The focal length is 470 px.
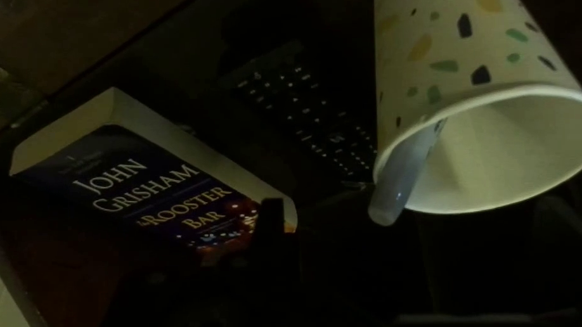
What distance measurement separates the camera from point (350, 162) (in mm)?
340

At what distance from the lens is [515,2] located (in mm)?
181

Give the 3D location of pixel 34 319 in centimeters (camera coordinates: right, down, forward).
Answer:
(-19.3, 11.8, 37.0)

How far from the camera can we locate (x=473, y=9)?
172mm

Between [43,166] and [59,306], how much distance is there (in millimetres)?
126

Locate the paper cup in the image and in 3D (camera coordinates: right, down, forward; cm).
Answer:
[454,33], at (6.0, -4.8, 16.7)

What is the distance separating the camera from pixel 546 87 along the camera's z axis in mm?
141

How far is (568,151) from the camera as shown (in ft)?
0.593

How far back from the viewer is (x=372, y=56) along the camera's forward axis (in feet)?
0.922

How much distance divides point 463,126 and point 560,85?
74mm

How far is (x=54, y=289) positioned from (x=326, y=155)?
0.241m

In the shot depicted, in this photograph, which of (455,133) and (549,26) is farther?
(549,26)

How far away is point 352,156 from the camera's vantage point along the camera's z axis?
1.086 feet

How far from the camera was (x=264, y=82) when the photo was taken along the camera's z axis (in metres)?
0.261

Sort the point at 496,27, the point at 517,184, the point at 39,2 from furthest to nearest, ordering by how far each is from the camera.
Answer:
1. the point at 39,2
2. the point at 517,184
3. the point at 496,27

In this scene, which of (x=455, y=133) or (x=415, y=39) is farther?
(x=455, y=133)

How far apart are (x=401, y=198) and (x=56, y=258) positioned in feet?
1.038

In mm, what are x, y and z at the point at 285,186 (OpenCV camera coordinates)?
(-4, 20, 403)
